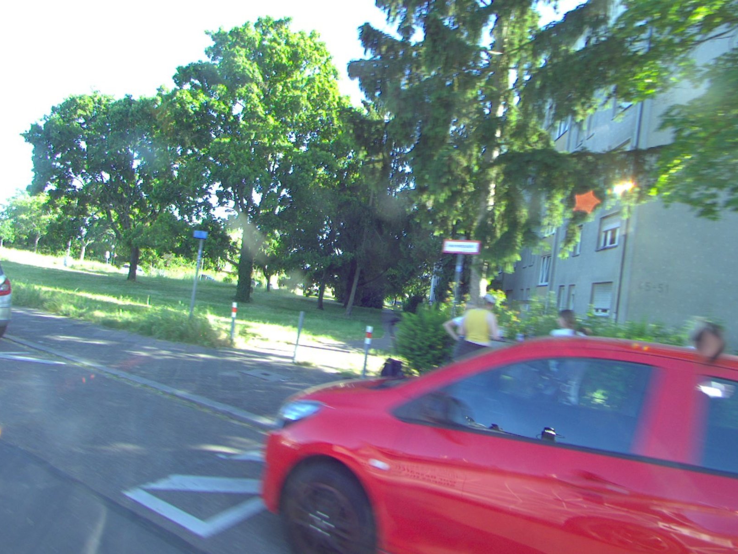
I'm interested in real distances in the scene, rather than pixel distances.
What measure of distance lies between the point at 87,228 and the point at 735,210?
36208 millimetres

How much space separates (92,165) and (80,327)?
25826 millimetres

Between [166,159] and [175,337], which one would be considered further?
[166,159]

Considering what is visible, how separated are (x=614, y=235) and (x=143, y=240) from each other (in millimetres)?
23691

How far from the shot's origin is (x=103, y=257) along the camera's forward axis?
7532 centimetres

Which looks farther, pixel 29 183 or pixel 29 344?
pixel 29 183

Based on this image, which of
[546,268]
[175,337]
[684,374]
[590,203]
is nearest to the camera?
[684,374]

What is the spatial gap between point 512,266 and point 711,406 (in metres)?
6.42

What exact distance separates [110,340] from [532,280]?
928 inches

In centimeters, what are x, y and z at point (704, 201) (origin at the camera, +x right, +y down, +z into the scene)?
(452, -98, 641)

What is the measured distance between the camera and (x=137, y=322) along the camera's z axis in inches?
413

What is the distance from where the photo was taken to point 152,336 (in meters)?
9.44

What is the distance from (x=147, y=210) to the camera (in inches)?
1314

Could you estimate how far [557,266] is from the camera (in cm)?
2354

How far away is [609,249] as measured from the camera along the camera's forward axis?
18331 mm

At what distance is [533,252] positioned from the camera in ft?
28.0

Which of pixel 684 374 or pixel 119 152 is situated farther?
pixel 119 152

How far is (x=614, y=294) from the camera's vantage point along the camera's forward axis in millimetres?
17455

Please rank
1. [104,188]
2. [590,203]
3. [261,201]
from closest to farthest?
[590,203] → [261,201] → [104,188]

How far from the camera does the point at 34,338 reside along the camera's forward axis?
25.7 feet

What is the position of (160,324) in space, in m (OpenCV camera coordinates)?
(-4.49, 0.98, 9.56)

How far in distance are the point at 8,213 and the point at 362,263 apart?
63911mm

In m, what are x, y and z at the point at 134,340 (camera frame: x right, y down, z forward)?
(-4.64, 1.21, 8.76)
